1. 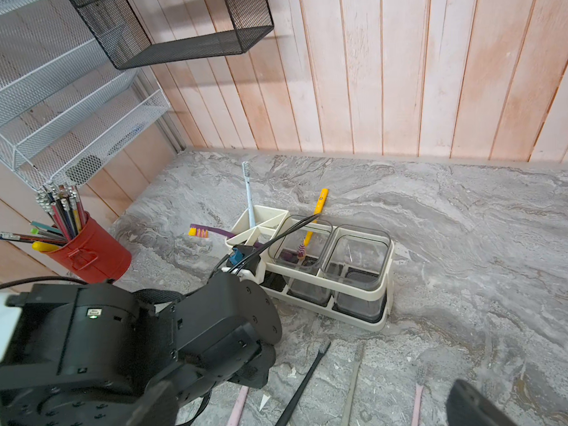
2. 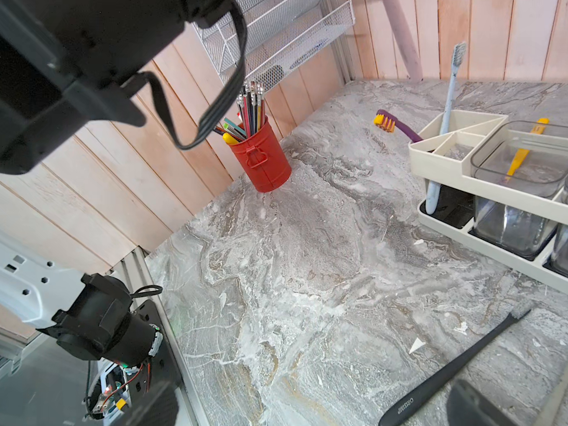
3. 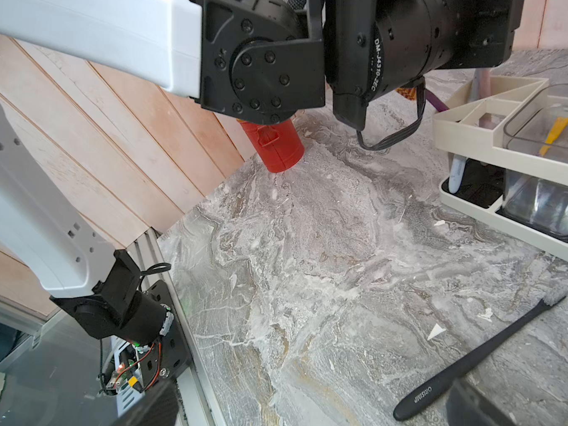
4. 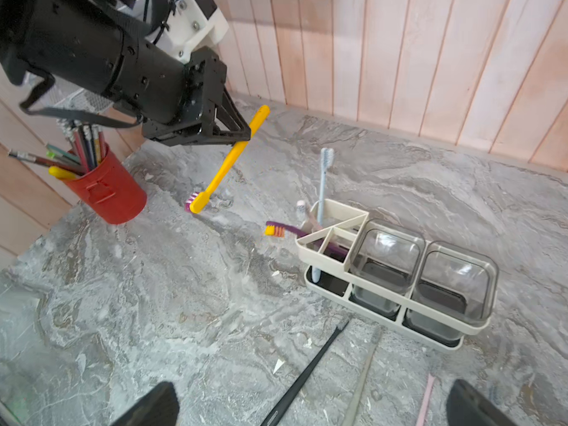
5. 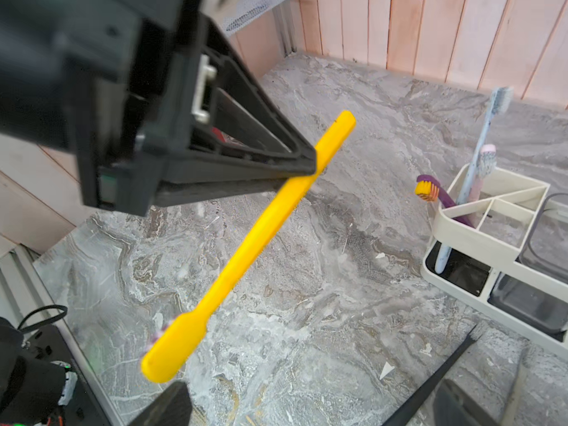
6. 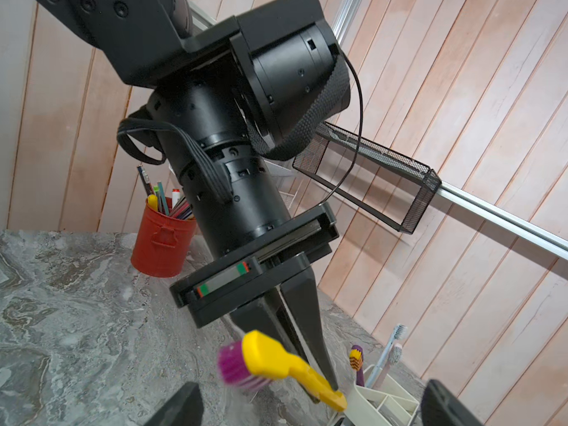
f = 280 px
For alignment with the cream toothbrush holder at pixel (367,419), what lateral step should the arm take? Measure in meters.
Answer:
Right by 0.061 meters.
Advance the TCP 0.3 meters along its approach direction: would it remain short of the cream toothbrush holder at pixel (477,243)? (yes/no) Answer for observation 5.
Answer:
No.
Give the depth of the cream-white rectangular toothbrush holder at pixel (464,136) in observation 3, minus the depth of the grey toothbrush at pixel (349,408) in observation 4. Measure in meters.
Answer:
-0.073 meters.
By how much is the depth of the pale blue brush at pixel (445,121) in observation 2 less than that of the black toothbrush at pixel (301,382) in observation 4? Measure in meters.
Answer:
0.050 meters.
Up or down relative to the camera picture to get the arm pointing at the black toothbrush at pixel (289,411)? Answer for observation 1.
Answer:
Down.
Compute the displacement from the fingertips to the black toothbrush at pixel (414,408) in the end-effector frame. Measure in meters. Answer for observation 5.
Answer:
Right by 0.098 meters; down by 0.177 meters; forward by 0.116 meters.
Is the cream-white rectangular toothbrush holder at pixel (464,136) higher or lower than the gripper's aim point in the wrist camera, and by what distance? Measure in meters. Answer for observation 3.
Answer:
Up by 0.048 meters.
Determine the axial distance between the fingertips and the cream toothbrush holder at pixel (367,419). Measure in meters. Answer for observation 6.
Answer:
Approx. 0.145 meters.
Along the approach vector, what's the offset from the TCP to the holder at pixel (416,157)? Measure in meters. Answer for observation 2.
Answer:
Approx. 0.265 meters.
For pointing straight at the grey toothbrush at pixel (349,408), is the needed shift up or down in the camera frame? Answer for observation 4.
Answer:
Down.
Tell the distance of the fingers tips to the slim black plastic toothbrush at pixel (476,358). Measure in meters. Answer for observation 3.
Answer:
Approx. 0.217 meters.
